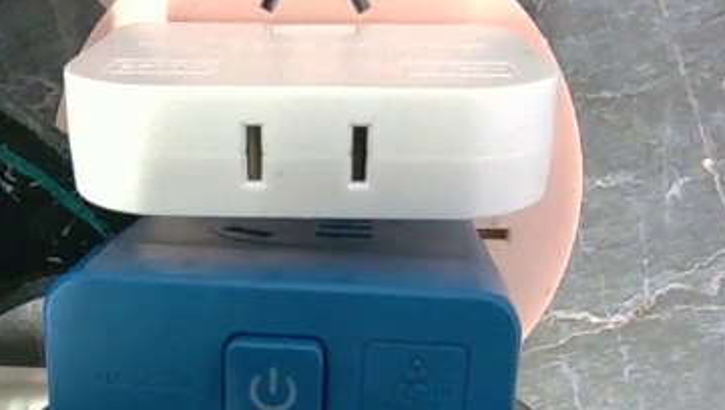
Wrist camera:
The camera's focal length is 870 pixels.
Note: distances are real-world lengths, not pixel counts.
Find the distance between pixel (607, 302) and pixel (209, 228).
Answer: around 10.8 cm
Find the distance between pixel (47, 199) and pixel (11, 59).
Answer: around 5.6 cm
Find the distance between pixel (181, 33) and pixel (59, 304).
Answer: around 5.5 cm
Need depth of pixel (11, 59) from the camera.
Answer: around 18.6 cm
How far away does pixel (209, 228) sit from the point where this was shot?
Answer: around 13.0 cm
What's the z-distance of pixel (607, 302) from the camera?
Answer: around 20.1 cm
